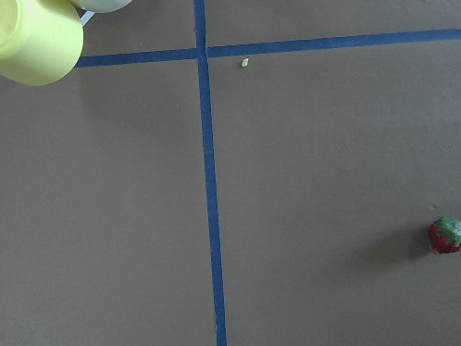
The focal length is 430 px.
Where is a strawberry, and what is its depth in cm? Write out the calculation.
Position in the image: (449, 236)
Opposite edges: (447, 217), (450, 253)
Size in pixels = √((450 - 447)² + (253 - 217)²) = 36 px
Actual size ≈ 3.1 cm
Distance from the camera = focal length × actual size / size in pixels = 430 × 3.1 / 36 = 37.0 cm
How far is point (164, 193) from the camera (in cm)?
41.0
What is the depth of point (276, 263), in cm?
41.0
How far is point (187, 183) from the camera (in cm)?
40.8
